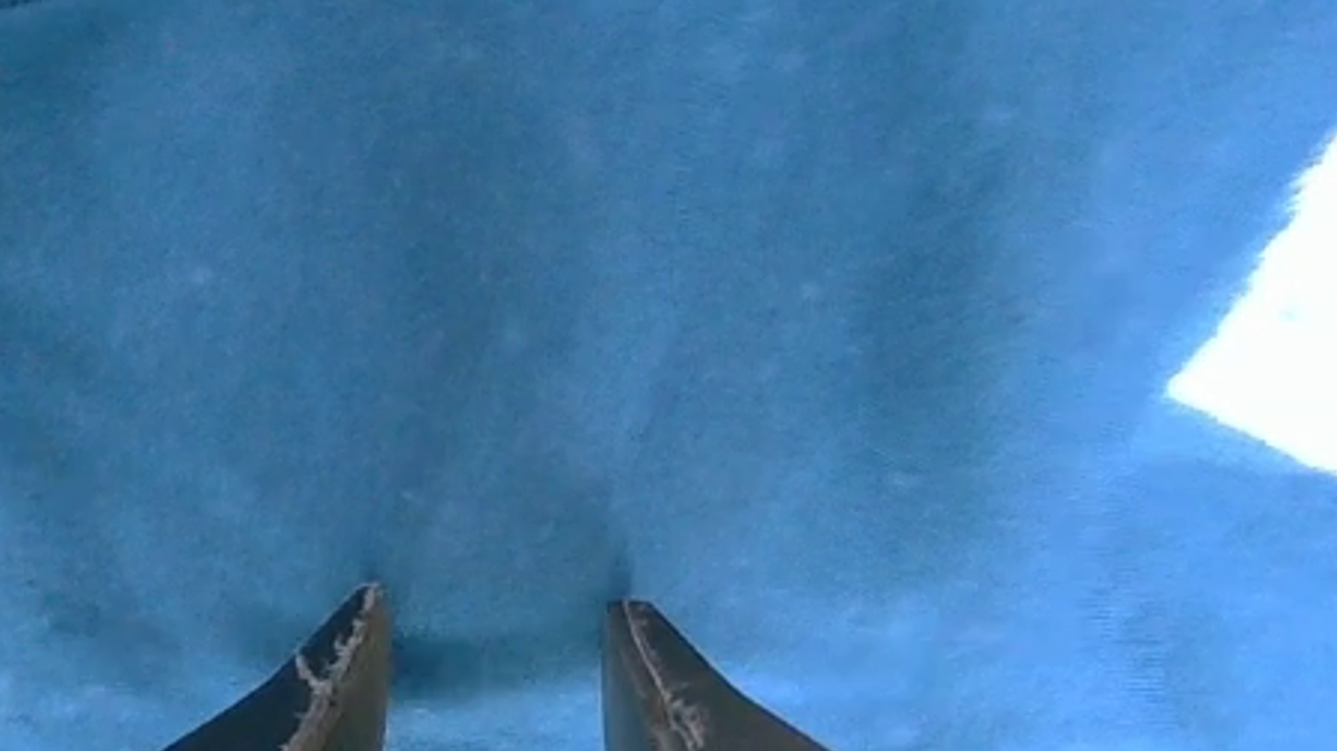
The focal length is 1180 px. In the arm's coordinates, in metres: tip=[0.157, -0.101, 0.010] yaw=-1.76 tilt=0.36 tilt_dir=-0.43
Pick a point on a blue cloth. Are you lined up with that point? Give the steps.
Blue cloth: pixel (518, 187)
Spot straight below the gripper: (499, 620)
Error right in the image ≈ 0.001 m
Error up in the image ≈ 0.056 m
Image right, in the arm's axes = (cos(yaw), sin(yaw)) = (cos(-1.76), sin(-1.76)) = (-0.188, -0.982)
Image up, in the arm's axes = (-sin(yaw), cos(yaw)) = (0.982, -0.188)
Move = error right * image right + error up * image up = 0.001 * (-0.188, -0.982) + 0.056 * (0.982, -0.188) = (0.055, -0.012) m
Target = tip + move = (0.157, -0.101) + (0.055, -0.012) = (0.212, -0.113) m
Distance to move = sqrt(0.055^2 + (-0.012)^2) = 0.056 m
Lined up (within 0.02 m)? 0.056 >= 0.02, so no
